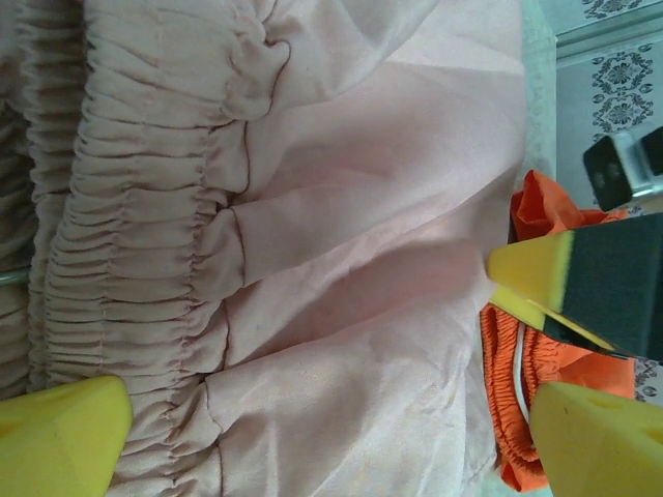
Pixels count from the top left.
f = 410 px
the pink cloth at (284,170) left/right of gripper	left
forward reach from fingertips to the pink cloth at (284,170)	64 millimeters
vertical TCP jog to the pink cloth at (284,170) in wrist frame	37 millimeters up
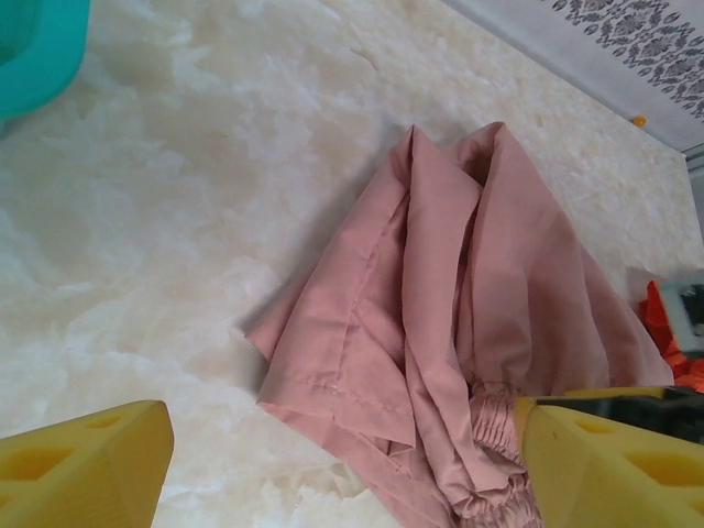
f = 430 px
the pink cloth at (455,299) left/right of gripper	right
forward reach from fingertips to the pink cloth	195 millimeters
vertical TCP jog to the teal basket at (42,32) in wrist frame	79 millimeters up
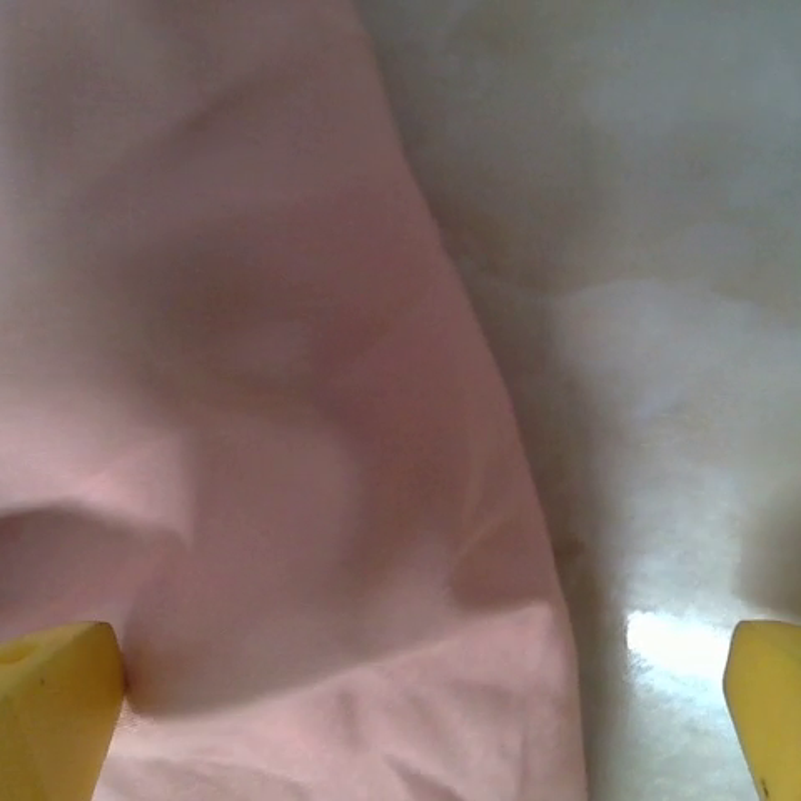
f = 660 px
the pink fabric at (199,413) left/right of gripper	left
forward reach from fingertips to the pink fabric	35 millimeters
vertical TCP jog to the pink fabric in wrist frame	21 millimeters up
